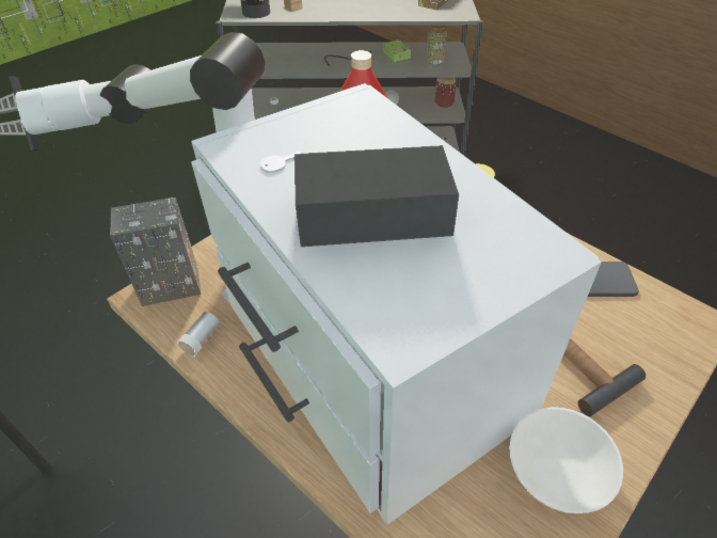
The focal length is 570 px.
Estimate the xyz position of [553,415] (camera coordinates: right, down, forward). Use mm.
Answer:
(261, 197, 757)

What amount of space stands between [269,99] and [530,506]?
180.7cm

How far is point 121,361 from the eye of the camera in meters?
2.02

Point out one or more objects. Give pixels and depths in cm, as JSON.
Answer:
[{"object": "key", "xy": [275, 162], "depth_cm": 68.3}, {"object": "battery", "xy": [198, 333], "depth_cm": 86.4}, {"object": "box", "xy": [375, 195], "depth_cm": 55.5}]

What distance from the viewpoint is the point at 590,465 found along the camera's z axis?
0.73 metres

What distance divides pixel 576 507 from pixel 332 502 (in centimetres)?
29.8

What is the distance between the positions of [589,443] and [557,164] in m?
2.25

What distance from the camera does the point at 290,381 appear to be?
0.77m

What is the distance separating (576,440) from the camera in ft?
2.46

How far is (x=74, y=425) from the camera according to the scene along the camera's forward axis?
185.3 centimetres

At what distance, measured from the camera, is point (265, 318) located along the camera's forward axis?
2.413 feet

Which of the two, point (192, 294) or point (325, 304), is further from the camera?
point (192, 294)

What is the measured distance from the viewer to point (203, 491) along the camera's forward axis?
1693mm

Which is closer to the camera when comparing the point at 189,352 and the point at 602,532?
the point at 602,532

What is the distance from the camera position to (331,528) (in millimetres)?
1609

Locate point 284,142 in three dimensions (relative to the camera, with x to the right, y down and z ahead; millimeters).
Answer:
(-92, -157, 719)

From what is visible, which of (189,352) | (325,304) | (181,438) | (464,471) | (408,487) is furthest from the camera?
(181,438)

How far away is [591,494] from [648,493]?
116.4cm
